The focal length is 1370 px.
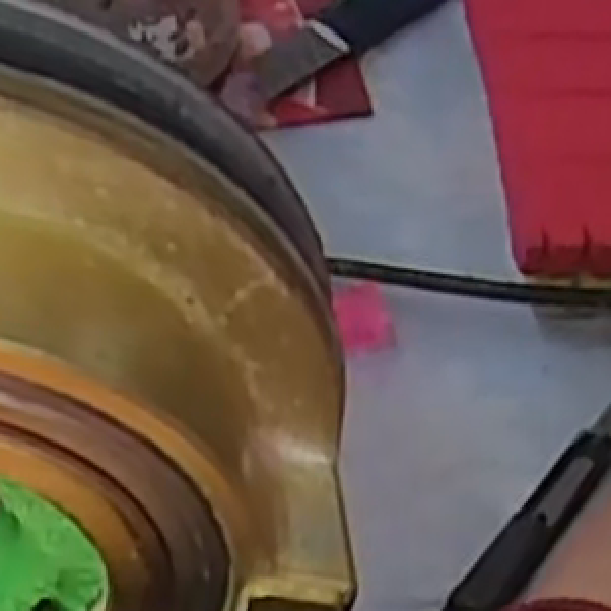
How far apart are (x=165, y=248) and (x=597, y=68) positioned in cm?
28.9

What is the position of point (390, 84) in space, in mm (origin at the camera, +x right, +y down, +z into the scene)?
(28, -73, 461)

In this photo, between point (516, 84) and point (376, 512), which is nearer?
point (376, 512)

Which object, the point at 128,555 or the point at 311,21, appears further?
the point at 311,21

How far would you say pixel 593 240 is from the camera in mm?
368

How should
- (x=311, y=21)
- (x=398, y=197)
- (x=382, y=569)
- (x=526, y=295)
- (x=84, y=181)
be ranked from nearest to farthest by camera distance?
(x=84, y=181), (x=382, y=569), (x=526, y=295), (x=398, y=197), (x=311, y=21)

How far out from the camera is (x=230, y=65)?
0.46 m

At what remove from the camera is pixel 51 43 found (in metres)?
0.15

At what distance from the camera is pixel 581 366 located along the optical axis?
37.5cm

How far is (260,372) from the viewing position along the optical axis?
170 millimetres

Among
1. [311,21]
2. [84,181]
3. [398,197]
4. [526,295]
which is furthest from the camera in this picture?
[311,21]

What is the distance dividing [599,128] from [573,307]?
0.06 meters

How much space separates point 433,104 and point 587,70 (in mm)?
58

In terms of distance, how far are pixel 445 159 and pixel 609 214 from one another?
0.252ft

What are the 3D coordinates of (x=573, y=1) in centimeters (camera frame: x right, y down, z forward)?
(8.5, -9.6, 44.1)

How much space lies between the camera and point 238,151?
168 mm

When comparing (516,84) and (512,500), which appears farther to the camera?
(516,84)

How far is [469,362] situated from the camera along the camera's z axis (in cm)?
37.9

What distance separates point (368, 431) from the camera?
0.36 metres

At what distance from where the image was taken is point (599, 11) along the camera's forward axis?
437mm

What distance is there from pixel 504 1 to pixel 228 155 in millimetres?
291

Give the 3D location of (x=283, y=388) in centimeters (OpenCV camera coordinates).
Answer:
(-0.3, 1.1, 17.3)

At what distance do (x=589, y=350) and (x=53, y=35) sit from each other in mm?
253
